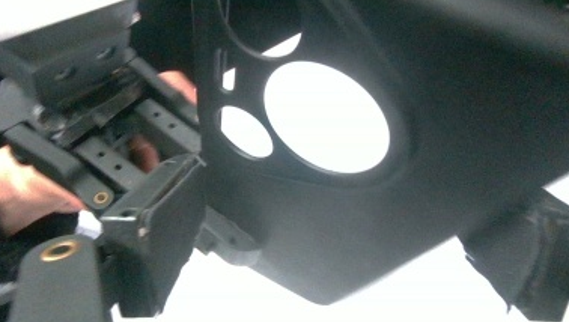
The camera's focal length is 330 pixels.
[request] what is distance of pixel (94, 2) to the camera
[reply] 4.7 inches
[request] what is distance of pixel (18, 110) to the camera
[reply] 5.8 inches
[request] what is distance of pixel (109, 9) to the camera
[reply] 5.3 inches
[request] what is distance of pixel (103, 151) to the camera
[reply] 6.2 inches
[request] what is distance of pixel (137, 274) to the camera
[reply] 2.9 inches
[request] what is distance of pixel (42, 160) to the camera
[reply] 5.6 inches
